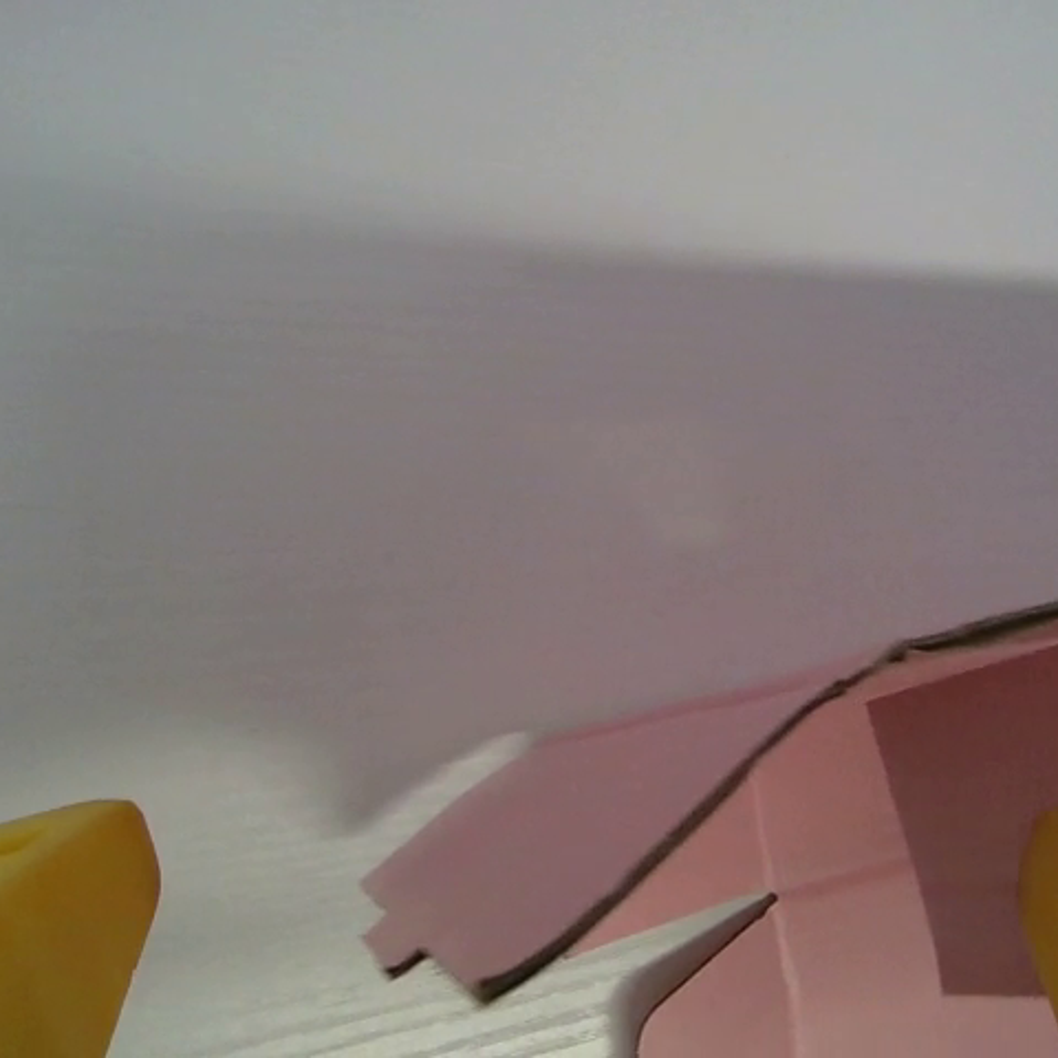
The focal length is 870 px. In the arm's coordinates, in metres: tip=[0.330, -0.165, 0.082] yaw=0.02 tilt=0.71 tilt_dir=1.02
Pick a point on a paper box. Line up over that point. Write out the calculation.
Paper box: at (867, 792)
Where the gripper would land: (441, 761)
Offset right in the picture ≈ 0.092 m
Offset up in the picture ≈ -0.011 m
Picture right, in the arm's axes = (cos(yaw), sin(yaw)) = (cos(0.02), sin(0.02)) = (1.000, 0.020)
Picture up, in the arm's axes = (-sin(yaw), cos(yaw)) = (-0.020, 1.000)
Move = offset right × picture right + offset up × picture up = 0.092 × (1.000, 0.020) + (-0.011) × (-0.020, 1.000) = (0.092, -0.009) m
New position = tip + move = (0.330, -0.165) + (0.092, -0.009) = (0.422, -0.174) m
Length of the move = √(0.092² + (-0.009)²) = 0.092 m
Already lined up (within 0.02 m)? 0.092 ≥ 0.02, so no
